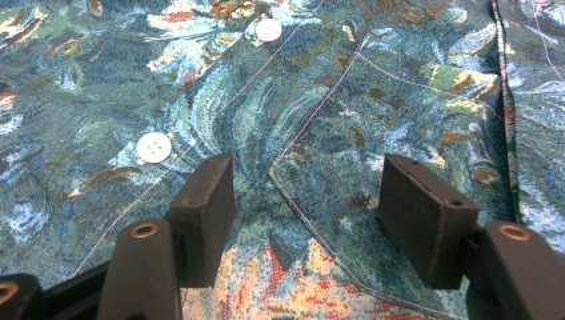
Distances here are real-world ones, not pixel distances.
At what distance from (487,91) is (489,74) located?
0.043 feet

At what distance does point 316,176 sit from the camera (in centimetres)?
8.6

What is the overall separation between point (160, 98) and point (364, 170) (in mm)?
75

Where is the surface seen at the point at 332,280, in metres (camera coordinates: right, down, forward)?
(0.013, 0.031, 0.074)

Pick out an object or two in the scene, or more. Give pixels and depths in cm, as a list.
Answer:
- pocket [373,166]: 8.6 cm

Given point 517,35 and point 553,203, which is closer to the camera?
point 553,203

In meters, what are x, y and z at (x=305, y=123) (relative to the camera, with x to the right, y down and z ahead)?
(0.008, -0.012, 0.094)

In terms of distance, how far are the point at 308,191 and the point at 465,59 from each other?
77 mm

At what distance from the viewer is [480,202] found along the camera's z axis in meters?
0.080

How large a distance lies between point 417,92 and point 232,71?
0.211 ft

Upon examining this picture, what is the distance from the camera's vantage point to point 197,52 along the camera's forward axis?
0.110 metres

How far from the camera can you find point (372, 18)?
11.1 cm

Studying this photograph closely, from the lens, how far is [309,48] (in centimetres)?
10.6

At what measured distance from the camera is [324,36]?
0.353 ft

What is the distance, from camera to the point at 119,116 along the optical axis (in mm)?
102

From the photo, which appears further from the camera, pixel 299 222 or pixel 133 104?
pixel 133 104

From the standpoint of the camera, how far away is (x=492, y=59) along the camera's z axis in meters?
0.101

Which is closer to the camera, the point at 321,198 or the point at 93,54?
the point at 321,198
